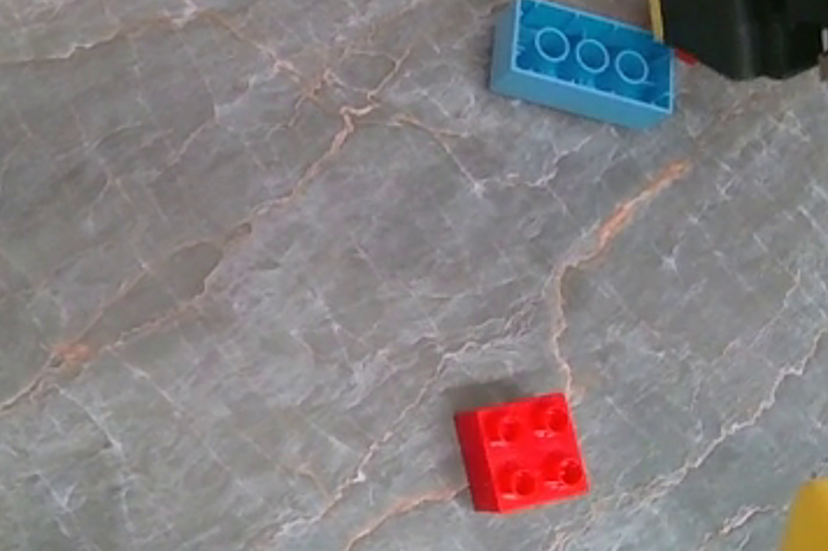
1. Before I do anything, I need to know how wide the blue lego at column 561, row 56 is. In inches, please.
1.5 inches
2. please estimate depth for the blue lego at column 561, row 56
In inches, please.
13.0 inches
3. I'd like the real length of the blue lego at column 561, row 56, please. In inches, please.
2.7 inches
